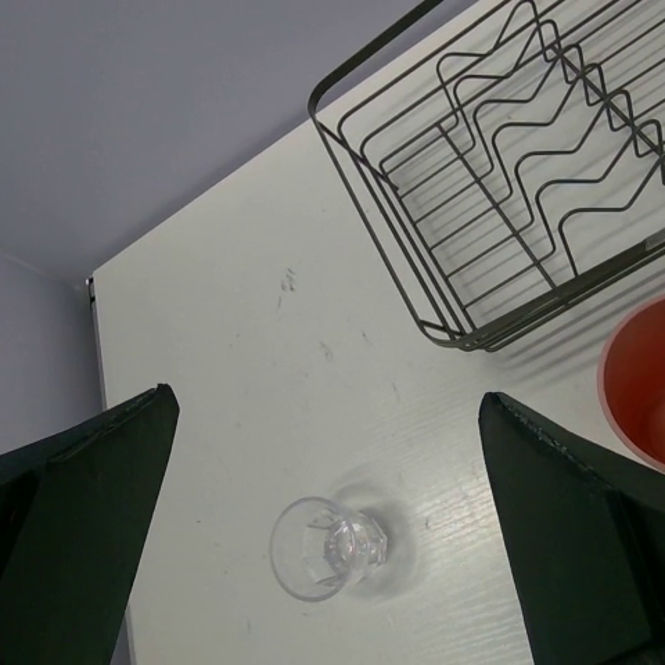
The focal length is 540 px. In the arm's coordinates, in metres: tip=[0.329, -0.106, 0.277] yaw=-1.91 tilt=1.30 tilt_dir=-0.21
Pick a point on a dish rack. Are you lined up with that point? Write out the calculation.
Dish rack: at (532, 155)
Spot straight below the gripper: (508, 497)
Offset right in the picture ≈ 0.048 m
Offset up in the picture ≈ 0.266 m
Picture right, in the arm's axes = (cos(yaw), sin(yaw)) = (cos(-1.91), sin(-1.91)) = (-0.333, -0.943)
Picture up, in the arm's axes = (-sin(yaw), cos(yaw)) = (0.943, -0.333)
Move = offset right × picture right + offset up × picture up = 0.048 × (-0.333, -0.943) + 0.266 × (0.943, -0.333) = (0.235, -0.134) m
Target = tip + move = (0.329, -0.106) + (0.235, -0.134) = (0.564, -0.240) m
Length of the move = √(0.235² + (-0.134)²) = 0.271 m
Lined up (within 0.02 m)? 0.271 ≥ 0.02, so no
